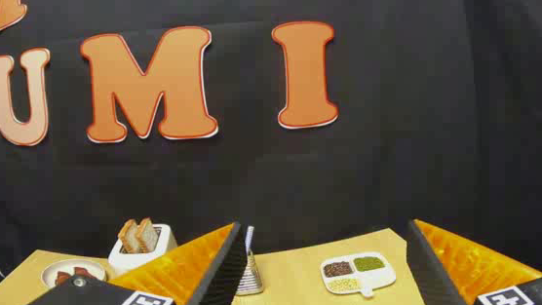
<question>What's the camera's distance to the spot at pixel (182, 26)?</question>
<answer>approx. 72 cm</answer>
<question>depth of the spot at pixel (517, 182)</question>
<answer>approx. 73 cm</answer>
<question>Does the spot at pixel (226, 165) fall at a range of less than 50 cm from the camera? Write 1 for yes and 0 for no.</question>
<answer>0</answer>
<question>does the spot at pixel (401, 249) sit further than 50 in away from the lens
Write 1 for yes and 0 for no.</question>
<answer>0</answer>
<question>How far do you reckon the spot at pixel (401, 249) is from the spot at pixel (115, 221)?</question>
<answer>approx. 77 cm</answer>
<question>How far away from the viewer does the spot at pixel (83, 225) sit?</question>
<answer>approx. 81 cm</answer>
